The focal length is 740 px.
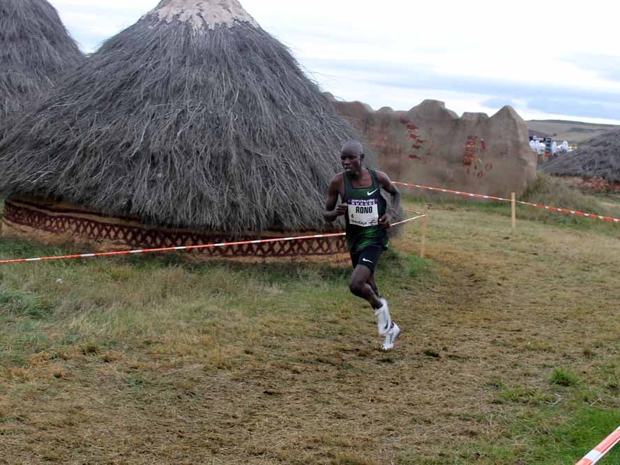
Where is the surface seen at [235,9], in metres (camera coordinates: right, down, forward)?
(-0.94, -2.81, 9.33)

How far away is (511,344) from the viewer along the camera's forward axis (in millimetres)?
5980

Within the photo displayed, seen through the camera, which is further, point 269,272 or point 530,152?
point 530,152

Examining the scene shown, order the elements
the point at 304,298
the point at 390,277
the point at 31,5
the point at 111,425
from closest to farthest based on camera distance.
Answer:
the point at 111,425 → the point at 304,298 → the point at 390,277 → the point at 31,5

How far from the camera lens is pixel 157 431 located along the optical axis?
388 cm

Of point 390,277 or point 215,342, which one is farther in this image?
point 390,277

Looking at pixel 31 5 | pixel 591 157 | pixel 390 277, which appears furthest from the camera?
pixel 591 157

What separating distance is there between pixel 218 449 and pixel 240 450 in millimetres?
109

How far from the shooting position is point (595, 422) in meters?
4.21

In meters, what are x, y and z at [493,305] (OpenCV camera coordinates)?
(1.84, 0.73, 7.45)

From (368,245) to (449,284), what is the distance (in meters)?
3.01

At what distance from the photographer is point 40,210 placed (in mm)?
8393

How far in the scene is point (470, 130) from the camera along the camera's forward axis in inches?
649

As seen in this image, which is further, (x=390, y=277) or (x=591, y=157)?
(x=591, y=157)

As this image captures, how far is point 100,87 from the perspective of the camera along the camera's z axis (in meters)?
8.39

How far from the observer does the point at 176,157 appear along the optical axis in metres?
7.60

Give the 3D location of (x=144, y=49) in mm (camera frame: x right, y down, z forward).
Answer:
(-1943, -2139, 8674)

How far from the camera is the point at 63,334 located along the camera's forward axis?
525cm

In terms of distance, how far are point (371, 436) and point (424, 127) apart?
13738 mm

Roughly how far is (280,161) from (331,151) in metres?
0.85

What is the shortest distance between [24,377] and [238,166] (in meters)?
3.78

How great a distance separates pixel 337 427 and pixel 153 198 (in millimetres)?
3942

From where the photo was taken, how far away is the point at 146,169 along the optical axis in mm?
7570
